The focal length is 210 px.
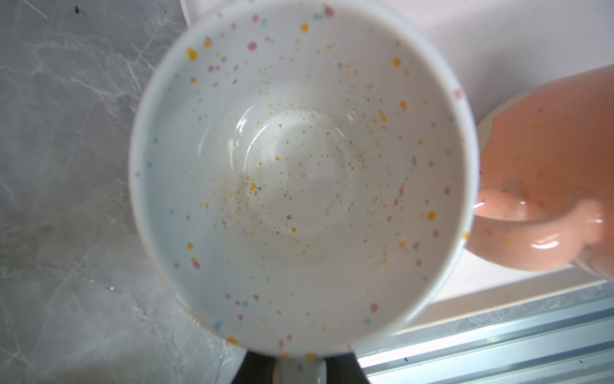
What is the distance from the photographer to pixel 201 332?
0.180 metres

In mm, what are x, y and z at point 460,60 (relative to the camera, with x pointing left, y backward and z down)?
(-106, -141, -78)

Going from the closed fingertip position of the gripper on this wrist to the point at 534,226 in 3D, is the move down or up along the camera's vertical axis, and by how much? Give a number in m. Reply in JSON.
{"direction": "up", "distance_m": 0.039}

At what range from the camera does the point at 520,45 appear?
0.139 metres

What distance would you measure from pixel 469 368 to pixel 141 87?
33.4 centimetres

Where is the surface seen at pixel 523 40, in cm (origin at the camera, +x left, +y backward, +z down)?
(-14.4, -13.8, -8.8)

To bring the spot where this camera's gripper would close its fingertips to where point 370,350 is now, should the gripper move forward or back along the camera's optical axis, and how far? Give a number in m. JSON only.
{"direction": "forward", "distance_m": 0.091}

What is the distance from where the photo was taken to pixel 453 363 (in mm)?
185

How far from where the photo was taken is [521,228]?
0.241 feet

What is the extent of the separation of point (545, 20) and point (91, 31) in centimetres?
29.4

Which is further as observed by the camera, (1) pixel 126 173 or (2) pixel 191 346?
(2) pixel 191 346

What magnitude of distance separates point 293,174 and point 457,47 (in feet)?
0.431

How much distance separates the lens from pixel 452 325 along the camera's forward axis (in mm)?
178

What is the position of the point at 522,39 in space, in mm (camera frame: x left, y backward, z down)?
(-143, -138, -89)

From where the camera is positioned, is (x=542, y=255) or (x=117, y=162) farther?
(x=117, y=162)

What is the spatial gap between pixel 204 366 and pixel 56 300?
0.431 ft

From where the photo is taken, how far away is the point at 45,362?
0.188 metres

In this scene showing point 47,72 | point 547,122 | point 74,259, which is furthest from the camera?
point 74,259

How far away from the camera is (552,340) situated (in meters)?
0.180

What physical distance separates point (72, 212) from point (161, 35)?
0.460 feet

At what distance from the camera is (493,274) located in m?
0.165

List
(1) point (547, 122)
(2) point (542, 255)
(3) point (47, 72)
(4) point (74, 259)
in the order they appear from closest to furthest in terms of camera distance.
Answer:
(2) point (542, 255), (1) point (547, 122), (3) point (47, 72), (4) point (74, 259)

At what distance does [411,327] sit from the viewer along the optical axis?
0.168m

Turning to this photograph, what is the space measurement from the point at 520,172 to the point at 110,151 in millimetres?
247

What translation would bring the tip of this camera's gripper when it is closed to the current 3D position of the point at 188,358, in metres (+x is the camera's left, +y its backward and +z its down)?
(0.094, -0.091, 0.086)

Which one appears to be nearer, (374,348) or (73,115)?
(73,115)

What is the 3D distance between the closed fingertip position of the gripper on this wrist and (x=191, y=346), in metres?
0.147
